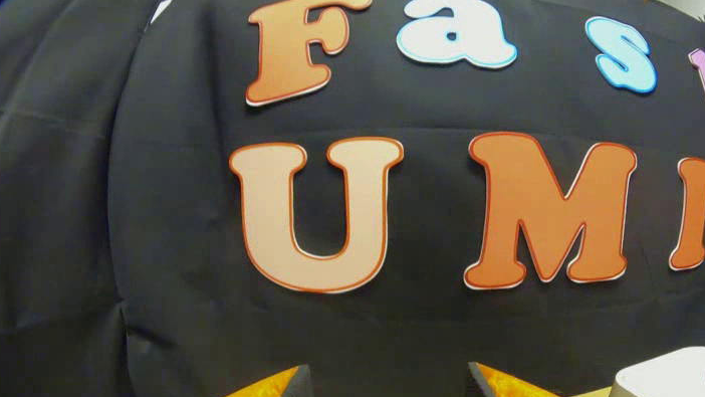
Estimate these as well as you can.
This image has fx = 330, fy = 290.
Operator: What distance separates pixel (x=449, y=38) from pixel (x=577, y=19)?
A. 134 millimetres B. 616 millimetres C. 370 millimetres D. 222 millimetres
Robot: C.
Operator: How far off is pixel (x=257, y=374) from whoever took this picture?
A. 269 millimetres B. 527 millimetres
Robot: B.
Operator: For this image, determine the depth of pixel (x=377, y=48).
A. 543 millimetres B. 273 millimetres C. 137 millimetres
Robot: A.
